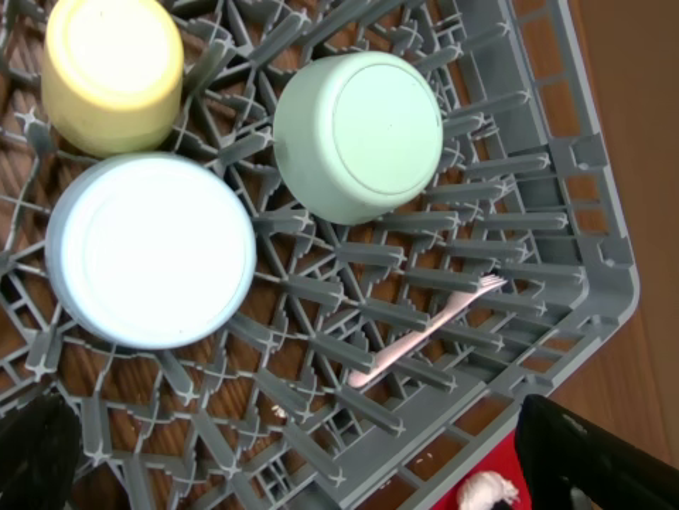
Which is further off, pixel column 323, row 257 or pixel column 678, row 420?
pixel column 678, row 420
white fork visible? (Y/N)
Y
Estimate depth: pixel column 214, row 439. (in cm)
29.1 centimetres
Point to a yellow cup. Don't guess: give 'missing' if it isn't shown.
column 112, row 71
